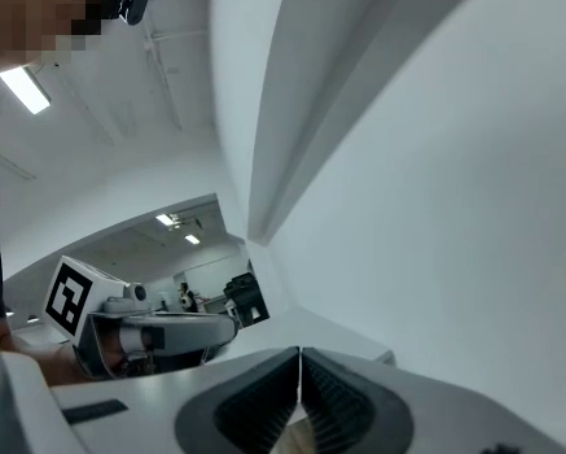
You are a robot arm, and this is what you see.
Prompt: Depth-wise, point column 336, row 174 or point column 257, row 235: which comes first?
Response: point column 336, row 174

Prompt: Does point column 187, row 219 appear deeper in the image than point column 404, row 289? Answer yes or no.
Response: Yes.

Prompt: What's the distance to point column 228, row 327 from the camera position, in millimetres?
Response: 165

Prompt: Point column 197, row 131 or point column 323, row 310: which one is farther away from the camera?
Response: point column 197, row 131

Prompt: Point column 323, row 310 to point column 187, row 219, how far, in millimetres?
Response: 4463

